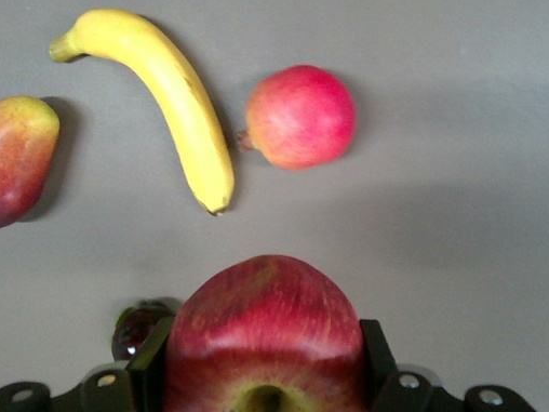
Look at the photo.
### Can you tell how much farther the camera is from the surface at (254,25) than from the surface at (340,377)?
The gap is 8.0 inches.

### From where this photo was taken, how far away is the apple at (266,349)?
Estimated at 5.0 inches.

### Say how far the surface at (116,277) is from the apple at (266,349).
Around 12.0 inches.

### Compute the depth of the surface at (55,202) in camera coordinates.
I'd estimate 15.1 inches.

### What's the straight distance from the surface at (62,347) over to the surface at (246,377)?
About 14.2 inches, straight-line.

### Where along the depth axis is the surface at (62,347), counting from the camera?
It's roughly 16.4 inches from the lens.

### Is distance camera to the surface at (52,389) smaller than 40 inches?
Yes

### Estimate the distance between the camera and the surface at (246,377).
5.0 inches from the camera.

